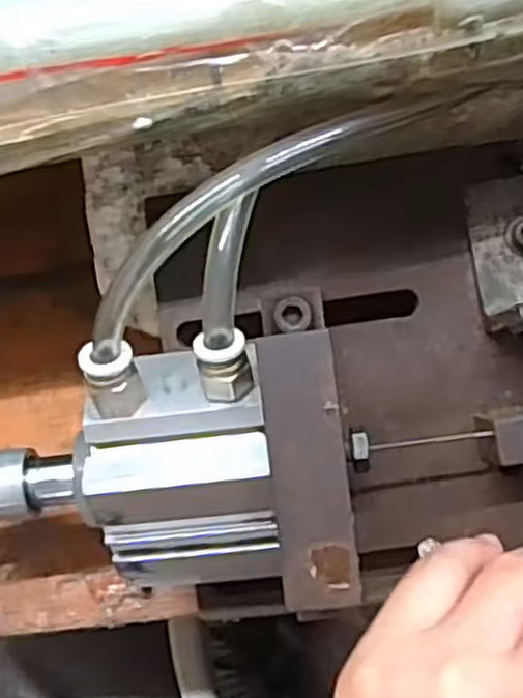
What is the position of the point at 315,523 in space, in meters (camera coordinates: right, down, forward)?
(0.013, 0.044, 0.209)

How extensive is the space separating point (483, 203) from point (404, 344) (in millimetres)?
53

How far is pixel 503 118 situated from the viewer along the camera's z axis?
0.294 metres

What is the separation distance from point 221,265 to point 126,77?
0.176ft

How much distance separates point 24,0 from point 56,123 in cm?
3.1

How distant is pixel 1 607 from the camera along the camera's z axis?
1.004 ft

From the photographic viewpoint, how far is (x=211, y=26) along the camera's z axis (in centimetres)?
20.1

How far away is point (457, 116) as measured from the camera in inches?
11.47

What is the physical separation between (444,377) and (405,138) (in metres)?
0.088

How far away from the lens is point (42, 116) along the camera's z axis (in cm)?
21.0

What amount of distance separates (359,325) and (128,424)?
0.091 m

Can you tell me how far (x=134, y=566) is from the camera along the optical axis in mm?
243

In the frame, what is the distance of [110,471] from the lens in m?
0.224

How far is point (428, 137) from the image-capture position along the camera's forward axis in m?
0.296

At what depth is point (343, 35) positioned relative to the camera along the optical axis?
20.2 cm

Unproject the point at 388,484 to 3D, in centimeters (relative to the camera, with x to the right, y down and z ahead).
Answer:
(4.2, 4.5, 27.7)

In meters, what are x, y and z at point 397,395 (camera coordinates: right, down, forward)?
(0.045, 0.015, 0.278)
